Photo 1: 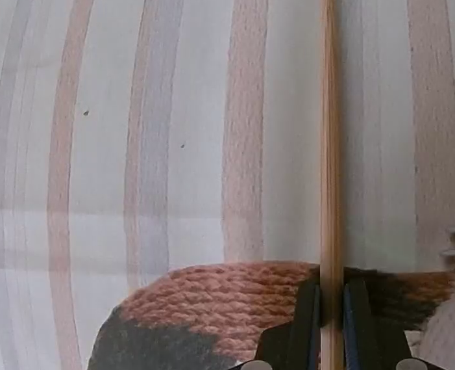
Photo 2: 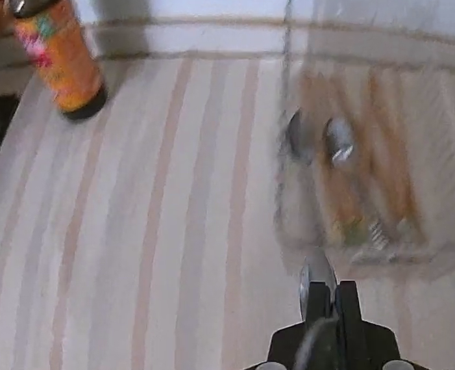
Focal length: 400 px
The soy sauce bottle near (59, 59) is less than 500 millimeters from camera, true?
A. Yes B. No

A

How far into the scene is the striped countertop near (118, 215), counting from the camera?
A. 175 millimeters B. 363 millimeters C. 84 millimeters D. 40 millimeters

B

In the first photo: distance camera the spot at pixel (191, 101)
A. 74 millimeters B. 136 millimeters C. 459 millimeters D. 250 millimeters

B

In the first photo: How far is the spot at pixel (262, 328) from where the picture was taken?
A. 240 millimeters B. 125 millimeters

B

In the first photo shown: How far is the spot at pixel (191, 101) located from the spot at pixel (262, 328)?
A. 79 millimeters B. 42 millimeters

A

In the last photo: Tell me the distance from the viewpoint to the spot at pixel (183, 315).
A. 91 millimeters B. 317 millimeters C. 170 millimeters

B

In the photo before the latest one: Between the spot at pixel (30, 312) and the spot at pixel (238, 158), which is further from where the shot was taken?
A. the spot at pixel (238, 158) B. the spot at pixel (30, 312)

B

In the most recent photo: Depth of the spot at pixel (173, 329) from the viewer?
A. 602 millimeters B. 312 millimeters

B

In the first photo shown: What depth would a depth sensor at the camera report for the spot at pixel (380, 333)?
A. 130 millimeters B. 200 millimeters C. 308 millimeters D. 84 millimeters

D

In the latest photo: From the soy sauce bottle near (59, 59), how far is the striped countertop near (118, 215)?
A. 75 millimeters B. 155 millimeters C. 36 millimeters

B

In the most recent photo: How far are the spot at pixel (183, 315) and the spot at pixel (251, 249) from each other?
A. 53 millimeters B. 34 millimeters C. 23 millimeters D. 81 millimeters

D

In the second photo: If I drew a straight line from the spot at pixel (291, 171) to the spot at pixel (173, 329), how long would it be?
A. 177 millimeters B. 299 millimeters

A

